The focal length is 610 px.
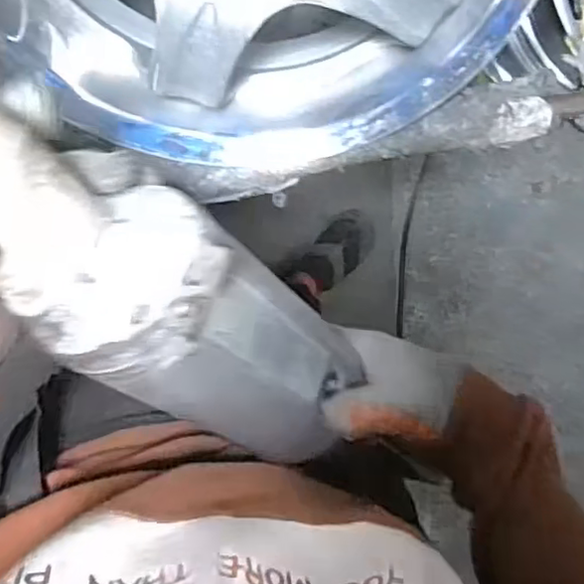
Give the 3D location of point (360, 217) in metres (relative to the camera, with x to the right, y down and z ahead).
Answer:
(0.136, -0.152, 1.190)

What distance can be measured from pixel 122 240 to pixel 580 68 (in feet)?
1.206

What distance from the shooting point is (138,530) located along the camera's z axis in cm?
33.0

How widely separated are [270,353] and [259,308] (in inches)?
1.05

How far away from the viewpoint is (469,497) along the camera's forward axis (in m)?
0.427

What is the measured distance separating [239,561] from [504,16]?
0.352 meters

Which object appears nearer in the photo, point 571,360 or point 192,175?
point 192,175

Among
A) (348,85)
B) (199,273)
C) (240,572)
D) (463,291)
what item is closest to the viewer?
(199,273)

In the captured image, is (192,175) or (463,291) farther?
(463,291)

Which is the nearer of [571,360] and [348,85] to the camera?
[348,85]

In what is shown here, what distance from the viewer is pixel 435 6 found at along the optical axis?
38.0cm

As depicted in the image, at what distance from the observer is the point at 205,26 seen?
14.63 inches

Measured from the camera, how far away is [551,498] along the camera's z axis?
0.398 meters

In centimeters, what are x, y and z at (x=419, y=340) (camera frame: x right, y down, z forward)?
(25.5, 8.7, 122.9)

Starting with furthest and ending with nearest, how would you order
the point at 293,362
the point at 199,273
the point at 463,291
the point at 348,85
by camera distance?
the point at 463,291, the point at 348,85, the point at 293,362, the point at 199,273

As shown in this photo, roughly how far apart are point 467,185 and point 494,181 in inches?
2.20

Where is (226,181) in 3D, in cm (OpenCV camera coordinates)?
(-4.9, -8.6, 46.4)

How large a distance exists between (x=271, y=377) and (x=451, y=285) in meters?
0.941

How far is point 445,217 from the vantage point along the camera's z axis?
1.184 m

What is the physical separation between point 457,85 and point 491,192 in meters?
0.812

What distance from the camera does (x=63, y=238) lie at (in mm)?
275

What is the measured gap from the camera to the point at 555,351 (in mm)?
1305

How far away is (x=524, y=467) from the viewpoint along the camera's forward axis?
40.2cm
